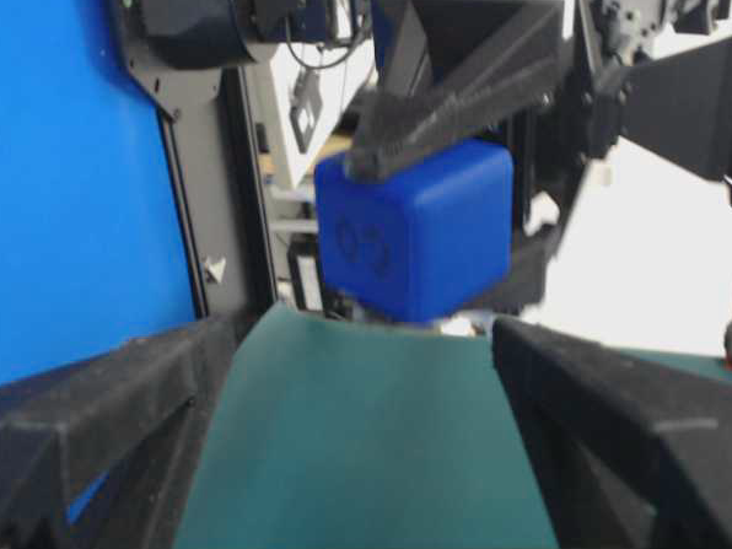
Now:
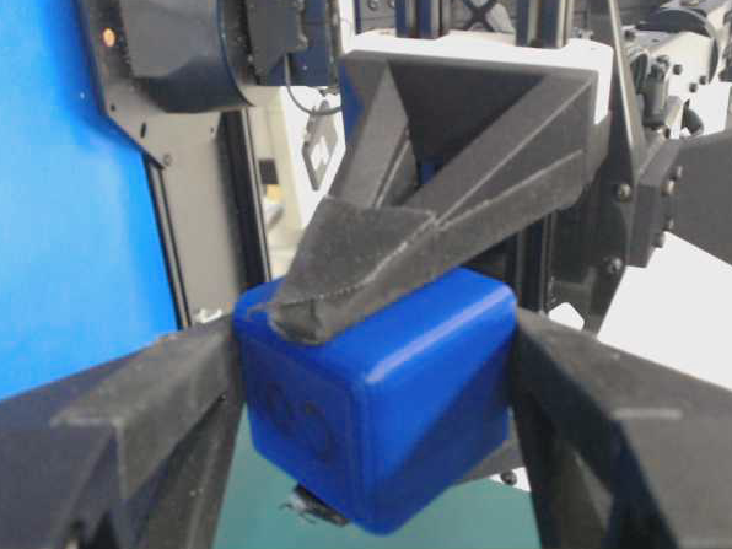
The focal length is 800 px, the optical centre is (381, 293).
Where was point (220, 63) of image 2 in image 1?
[228, 22]
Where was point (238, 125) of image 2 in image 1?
[237, 87]
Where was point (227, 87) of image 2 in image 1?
[234, 45]
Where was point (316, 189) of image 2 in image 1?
[304, 152]
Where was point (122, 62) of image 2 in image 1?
[138, 22]
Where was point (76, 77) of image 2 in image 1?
[98, 36]
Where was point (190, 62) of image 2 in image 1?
[200, 21]
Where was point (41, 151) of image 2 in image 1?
[70, 102]
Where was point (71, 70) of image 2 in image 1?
[94, 29]
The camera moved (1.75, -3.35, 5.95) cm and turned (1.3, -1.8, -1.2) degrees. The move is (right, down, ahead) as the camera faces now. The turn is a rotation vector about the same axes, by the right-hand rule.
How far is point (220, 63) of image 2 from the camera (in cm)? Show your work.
In image 1: (228, 22)
Lens distortion: small
Corrected for the turn = (228, 22) rotated by (-1.3, 1.8, 1.2) degrees = (260, 41)
Shift in x = 260 - 220 = 40 px
Pixels from centre = 260 - 381 = -121 px
Depth = (focal length * move right - pixels from centre * move ahead) / shift = (800 * 1.75 - (-121) * 5.95) / 40 = (1400 - (-719.95)) / 40 = 2119.95 / 40 = 53.0 cm
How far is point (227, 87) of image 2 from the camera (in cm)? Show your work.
In image 1: (234, 45)
Lens distortion: small
Corrected for the turn = (234, 45) rotated by (-1.3, 1.8, 1.2) degrees = (266, 63)
Shift in x = 266 - 227 = 39 px
Pixels from centre = 266 - 381 = -115 px
Depth = (focal length * move right - pixels from centre * move ahead) / shift = (800 * 1.75 - (-115) * 5.95) / 39 = (1400 - (-684.25)) / 39 = 2084.25 / 39 = 53.4 cm
